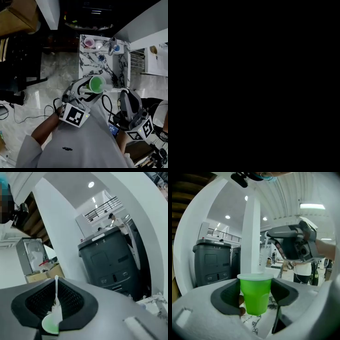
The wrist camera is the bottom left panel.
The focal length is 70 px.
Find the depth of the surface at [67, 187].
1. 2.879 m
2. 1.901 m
1
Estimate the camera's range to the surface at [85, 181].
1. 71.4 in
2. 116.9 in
2
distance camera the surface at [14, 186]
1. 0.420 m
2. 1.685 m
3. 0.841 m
1
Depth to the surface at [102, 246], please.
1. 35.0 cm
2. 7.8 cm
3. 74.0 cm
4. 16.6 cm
3
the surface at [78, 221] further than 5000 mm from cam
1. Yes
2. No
2
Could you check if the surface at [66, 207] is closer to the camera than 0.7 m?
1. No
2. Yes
1
